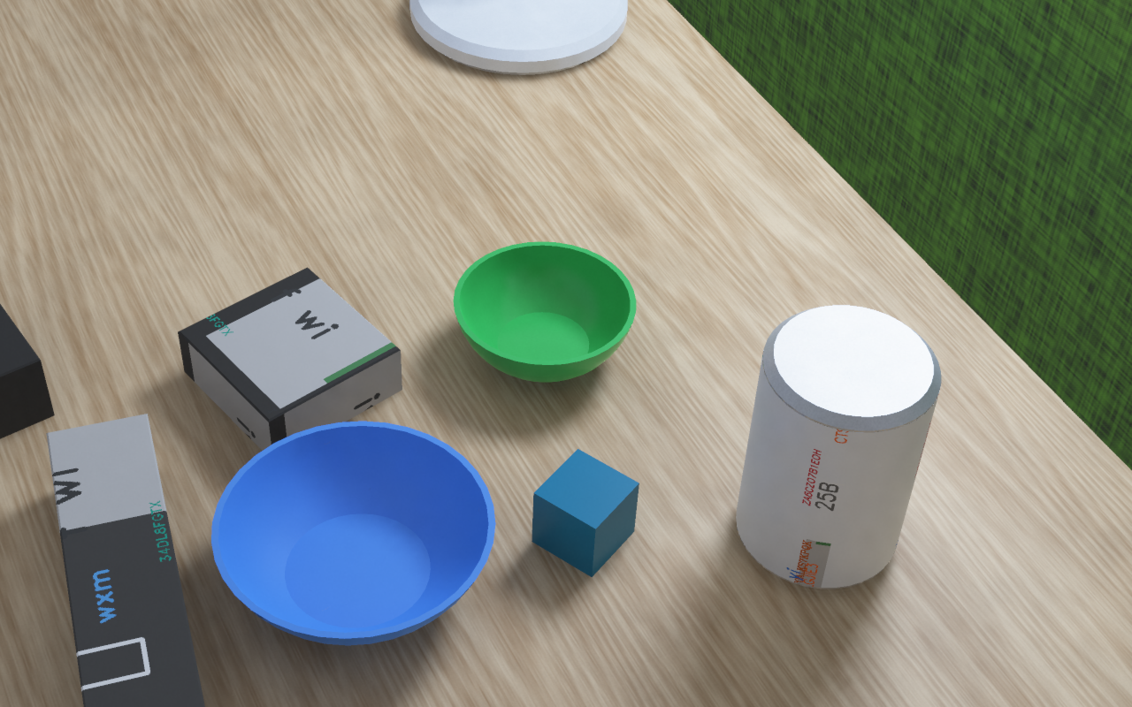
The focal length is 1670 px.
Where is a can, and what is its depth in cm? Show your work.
Pixel: (835, 444)
Edge pixels: (797, 584), (867, 308)
Apparent span = √((867 − 797)² + (584 − 308)²) = 285 px
True span ≈ 12.6 cm
Distance = focal length × true span ÷ apparent span = 1670 × 12.6 ÷ 285 = 73.8 cm
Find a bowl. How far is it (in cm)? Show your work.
Pixel: (353, 532)
Edge pixels: (211, 532), (493, 532)
Apparent span = 493 − 211 = 282 px
True span ≈ 11.9 cm
Distance = focal length × true span ÷ apparent span = 1670 × 11.9 ÷ 282 = 70.5 cm
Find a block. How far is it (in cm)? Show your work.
Pixel: (585, 512)
Edge pixels: (557, 556), (610, 467)
Apparent span = √((610 − 557)² + (556 − 467)²) = 104 px
True span ≈ 4.6 cm
Distance = focal length × true span ÷ apparent span = 1670 × 4.6 ÷ 104 = 73.9 cm
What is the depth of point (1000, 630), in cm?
73.1
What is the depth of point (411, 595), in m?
0.728
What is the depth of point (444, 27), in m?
1.021
